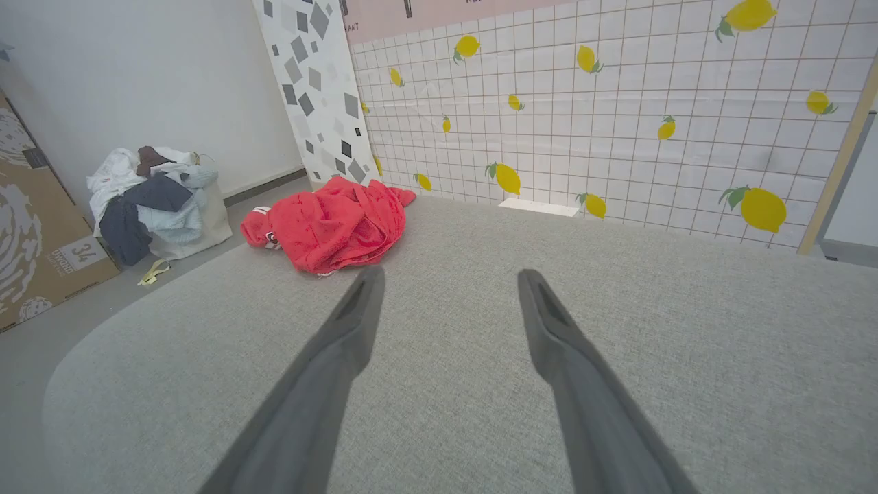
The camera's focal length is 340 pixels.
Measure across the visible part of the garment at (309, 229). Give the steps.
Real size ≈ 20.3 cm
Edge pixels: (248, 242), (403, 210)
Size in pixels = √((403 - 248)² + (242 - 210)²) = 158 px
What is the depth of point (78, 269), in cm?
128.7
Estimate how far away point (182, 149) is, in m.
1.618
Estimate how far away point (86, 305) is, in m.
1.219
